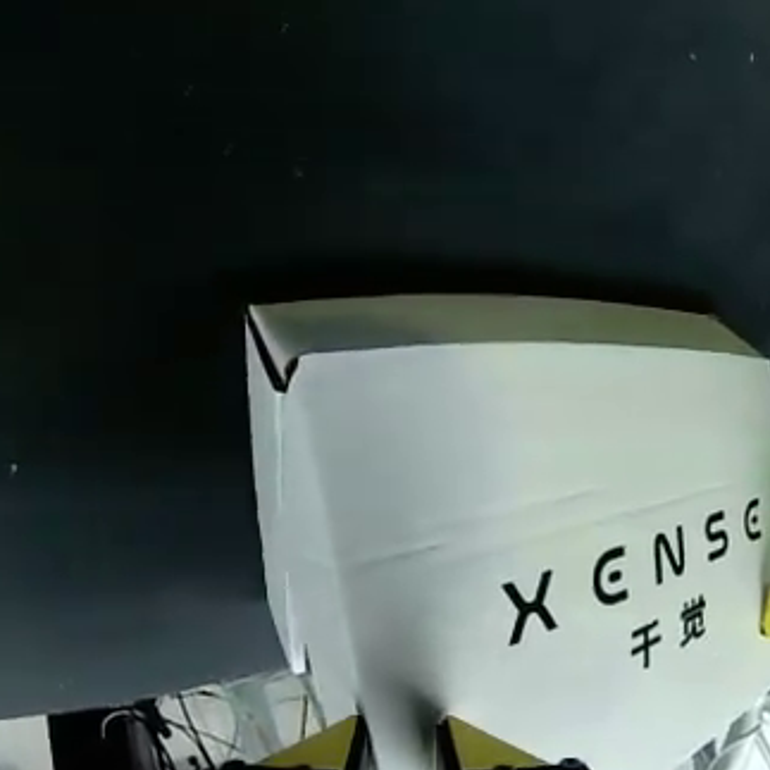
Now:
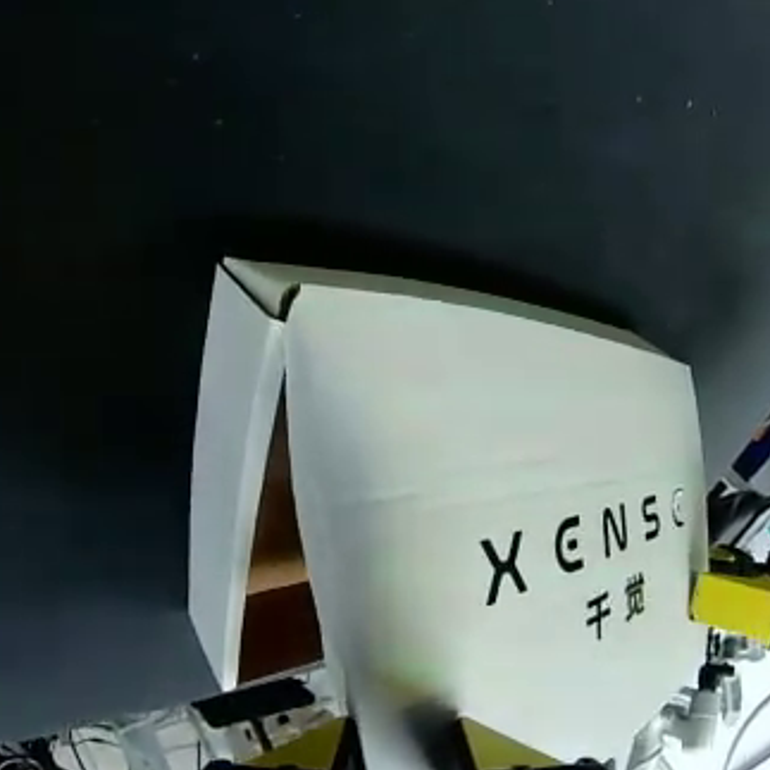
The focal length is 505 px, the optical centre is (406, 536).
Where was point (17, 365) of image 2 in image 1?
[78, 410]
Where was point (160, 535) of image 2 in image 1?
[236, 537]
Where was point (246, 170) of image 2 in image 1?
[260, 207]
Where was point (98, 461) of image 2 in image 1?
[168, 480]
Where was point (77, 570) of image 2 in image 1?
[160, 570]
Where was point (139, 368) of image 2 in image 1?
[192, 400]
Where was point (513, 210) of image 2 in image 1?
[562, 203]
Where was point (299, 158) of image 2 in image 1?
[312, 186]
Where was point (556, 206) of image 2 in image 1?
[611, 192]
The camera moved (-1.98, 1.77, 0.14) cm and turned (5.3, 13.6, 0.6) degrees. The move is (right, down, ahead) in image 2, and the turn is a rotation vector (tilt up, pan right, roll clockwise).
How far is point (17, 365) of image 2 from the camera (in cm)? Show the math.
Same point in image 1: (78, 410)
Lens distortion: too large to triangulate
Estimated depth ≈ 9.0 cm
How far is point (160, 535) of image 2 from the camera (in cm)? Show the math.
Same point in image 1: (236, 537)
Lens distortion: too large to triangulate
Estimated depth ≈ 16.0 cm
